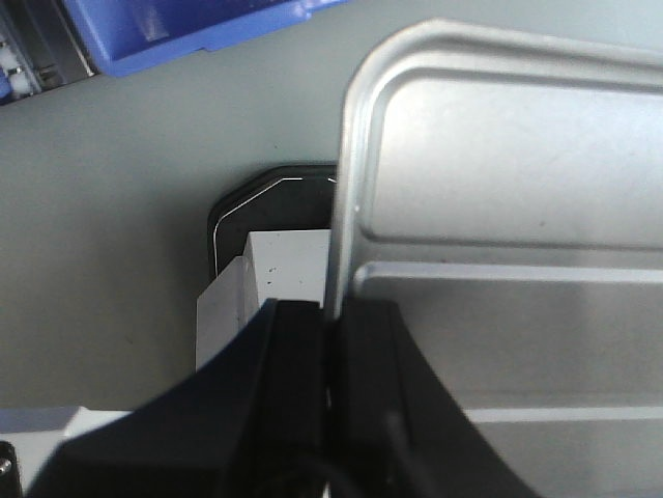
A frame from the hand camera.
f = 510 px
The z-distance from the camera to point (377, 17) is one hundred two centimetres.
From the viewpoint of this photo, point (38, 242) is one hundred centimetres away.
From the viewpoint of this photo, point (449, 218) is twelve centimetres away.
